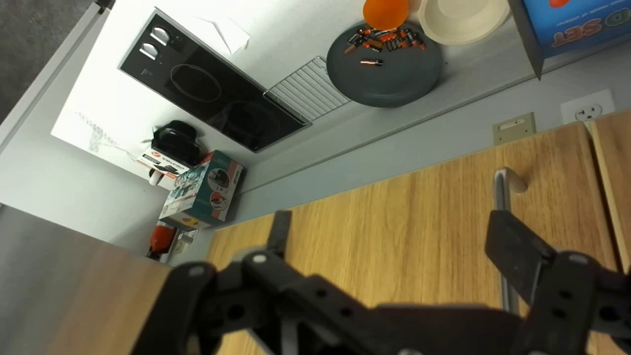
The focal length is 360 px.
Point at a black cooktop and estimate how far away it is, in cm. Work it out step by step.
Location: (178, 67)
Opposite edges: (138, 39), (287, 135)
Span in the image = √((287 − 138)² + (135 − 39)²) = 177 px
True span ≈ 48.3 cm
Depth = focal length × true span / span in the image = 360 × 48.3 / 177 = 98.2 cm
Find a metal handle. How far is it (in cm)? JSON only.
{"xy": [507, 181], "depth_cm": 19.8}
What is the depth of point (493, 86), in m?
0.738
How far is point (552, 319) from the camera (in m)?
0.082
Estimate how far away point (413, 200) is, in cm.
27.6
